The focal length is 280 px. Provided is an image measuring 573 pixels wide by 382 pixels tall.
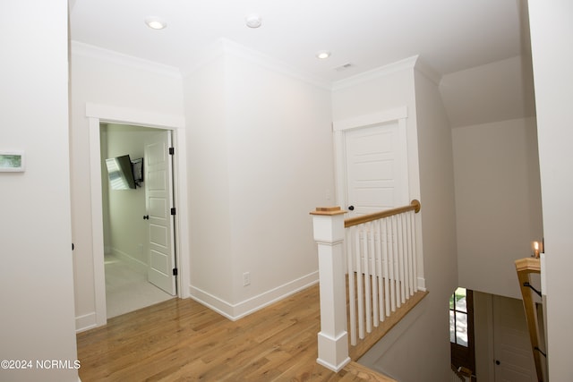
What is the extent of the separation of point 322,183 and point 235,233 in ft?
5.07

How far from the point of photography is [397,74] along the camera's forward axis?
3406 mm

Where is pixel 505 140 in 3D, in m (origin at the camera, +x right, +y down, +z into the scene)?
(3.24, -0.74, 4.14)

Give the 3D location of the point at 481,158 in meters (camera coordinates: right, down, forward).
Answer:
(3.01, -0.50, 4.32)

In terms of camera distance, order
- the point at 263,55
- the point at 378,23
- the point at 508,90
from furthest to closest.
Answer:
the point at 508,90
the point at 263,55
the point at 378,23

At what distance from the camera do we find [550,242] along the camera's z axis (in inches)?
48.0

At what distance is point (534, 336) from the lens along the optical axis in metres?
1.81

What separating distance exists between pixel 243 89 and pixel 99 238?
2.05 m

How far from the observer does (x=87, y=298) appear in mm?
2641

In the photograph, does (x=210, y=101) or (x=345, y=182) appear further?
(x=345, y=182)

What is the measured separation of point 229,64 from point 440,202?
10.7 feet

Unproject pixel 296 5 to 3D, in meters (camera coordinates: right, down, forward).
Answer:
(0.08, -1.49, 2.25)

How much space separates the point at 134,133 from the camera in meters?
4.50

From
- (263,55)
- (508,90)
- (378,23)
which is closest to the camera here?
(378,23)

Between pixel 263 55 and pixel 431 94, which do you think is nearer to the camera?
pixel 263 55

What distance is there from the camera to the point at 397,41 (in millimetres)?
2887

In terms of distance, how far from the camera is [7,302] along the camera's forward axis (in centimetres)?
135

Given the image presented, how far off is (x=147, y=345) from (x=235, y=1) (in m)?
2.85

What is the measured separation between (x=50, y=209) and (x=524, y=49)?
13.5 feet

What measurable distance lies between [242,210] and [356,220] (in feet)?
3.86

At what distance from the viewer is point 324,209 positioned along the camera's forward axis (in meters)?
2.03

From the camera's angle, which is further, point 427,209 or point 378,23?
point 427,209

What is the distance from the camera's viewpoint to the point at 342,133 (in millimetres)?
3961
